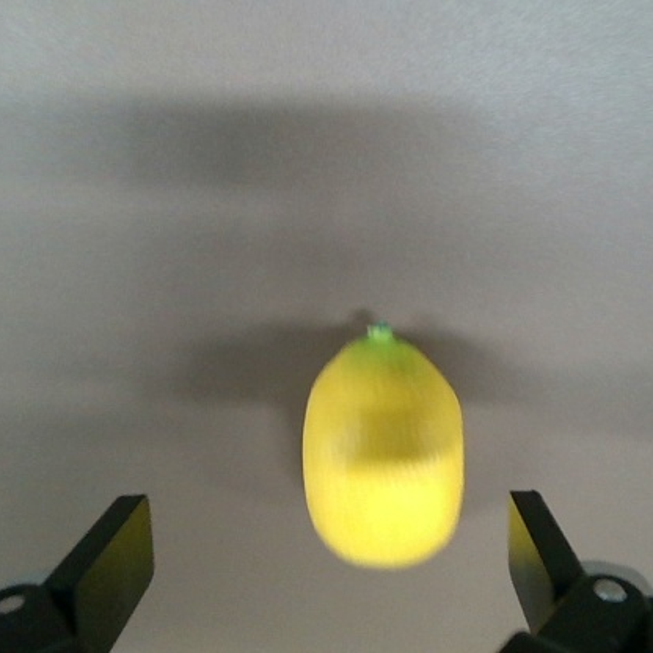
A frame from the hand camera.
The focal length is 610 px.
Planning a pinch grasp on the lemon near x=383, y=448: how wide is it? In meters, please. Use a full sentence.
From the image, the width of the lemon near x=383, y=448 is estimated at 0.055 meters.
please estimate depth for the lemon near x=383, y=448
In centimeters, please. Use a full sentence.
Seen from the camera, the lemon near x=383, y=448 lies at a depth of 19.8 centimeters.
